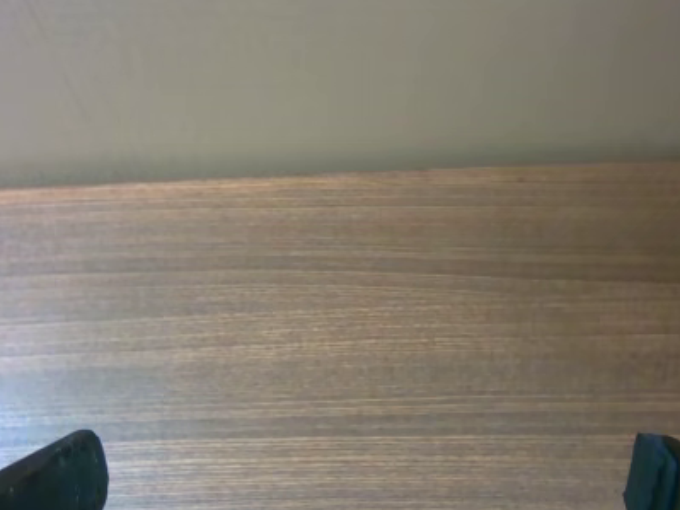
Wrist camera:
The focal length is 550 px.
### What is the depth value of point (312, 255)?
The estimated depth of point (312, 255) from the camera is 44.4 centimeters.

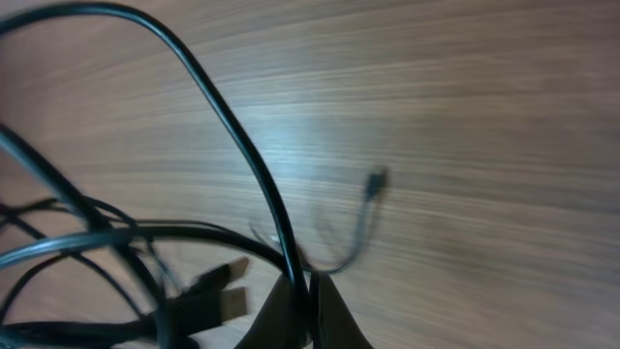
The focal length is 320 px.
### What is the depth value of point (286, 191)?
The estimated depth of point (286, 191) from the camera is 27.8 centimeters.

